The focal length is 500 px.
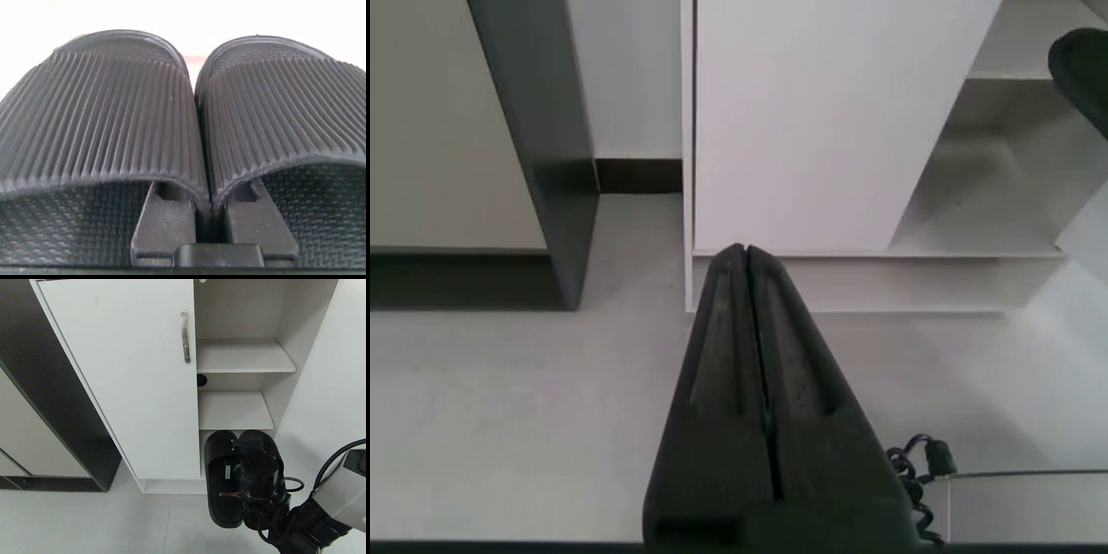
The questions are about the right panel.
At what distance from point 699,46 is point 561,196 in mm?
263

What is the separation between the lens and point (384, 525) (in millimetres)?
468

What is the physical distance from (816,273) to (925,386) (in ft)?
0.630

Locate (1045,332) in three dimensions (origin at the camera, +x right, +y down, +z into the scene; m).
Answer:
(0.402, 0.074, 0.684)

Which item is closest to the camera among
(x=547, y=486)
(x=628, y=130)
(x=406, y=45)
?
(x=406, y=45)

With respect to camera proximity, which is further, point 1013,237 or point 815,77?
point 1013,237

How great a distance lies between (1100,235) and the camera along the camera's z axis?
548mm

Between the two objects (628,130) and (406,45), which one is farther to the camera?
(628,130)

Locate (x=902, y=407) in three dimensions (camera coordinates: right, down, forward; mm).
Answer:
(191, 153, 603)

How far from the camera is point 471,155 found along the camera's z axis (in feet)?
1.442

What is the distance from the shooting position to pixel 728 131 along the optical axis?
435mm

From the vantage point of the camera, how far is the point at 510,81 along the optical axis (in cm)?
40.1

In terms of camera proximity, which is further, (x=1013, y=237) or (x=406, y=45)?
(x=1013, y=237)

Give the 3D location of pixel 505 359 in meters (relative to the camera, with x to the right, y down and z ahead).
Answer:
(-0.285, 0.100, 0.591)

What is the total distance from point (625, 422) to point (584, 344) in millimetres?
118

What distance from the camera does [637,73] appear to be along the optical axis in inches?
25.21

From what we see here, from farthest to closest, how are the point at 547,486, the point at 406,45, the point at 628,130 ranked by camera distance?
1. the point at 628,130
2. the point at 547,486
3. the point at 406,45

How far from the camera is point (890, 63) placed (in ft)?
1.304

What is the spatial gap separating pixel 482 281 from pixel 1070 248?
0.701 m

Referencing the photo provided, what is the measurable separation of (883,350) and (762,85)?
0.383m

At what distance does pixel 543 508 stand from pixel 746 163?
39.7 cm

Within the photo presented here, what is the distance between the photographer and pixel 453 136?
422 millimetres

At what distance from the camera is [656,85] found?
2.149 feet
